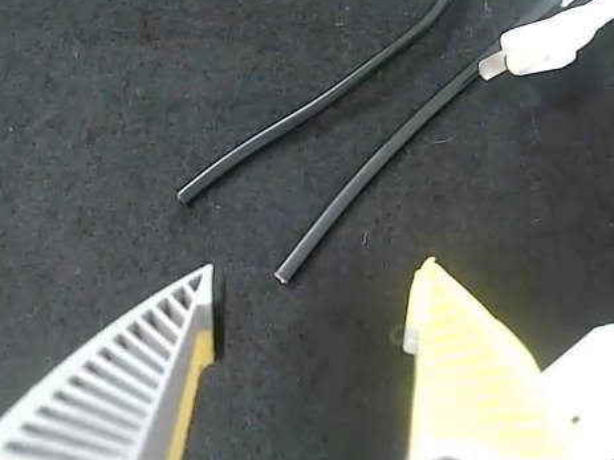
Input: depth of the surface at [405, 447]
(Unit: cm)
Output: Around 16.8 cm.
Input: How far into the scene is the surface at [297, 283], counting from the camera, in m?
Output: Around 0.178 m.
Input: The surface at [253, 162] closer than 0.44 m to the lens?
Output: Yes.
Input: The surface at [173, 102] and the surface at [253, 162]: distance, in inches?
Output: Around 1.4 in.
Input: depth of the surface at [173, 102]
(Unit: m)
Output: Around 0.193 m.
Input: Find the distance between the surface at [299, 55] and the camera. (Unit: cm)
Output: Around 19.7 cm.
